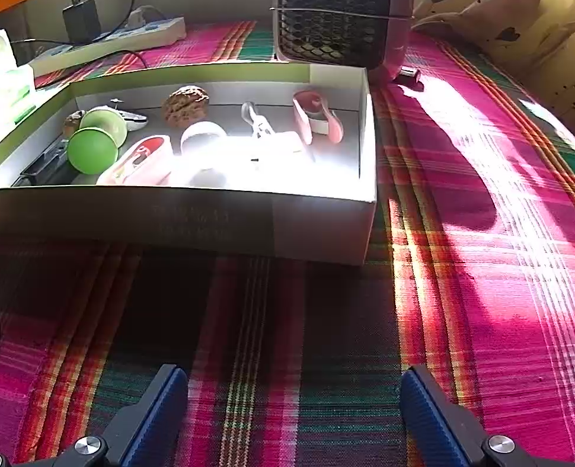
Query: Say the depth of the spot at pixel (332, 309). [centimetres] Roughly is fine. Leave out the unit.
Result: 14
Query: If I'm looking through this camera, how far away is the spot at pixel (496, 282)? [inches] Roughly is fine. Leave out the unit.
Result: 6
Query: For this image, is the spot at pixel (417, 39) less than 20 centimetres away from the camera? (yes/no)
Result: no
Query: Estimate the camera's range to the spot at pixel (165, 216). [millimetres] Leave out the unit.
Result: 143
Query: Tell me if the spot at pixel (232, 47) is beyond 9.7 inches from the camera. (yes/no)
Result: yes
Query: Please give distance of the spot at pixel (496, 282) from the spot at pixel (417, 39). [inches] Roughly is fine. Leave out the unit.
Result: 17
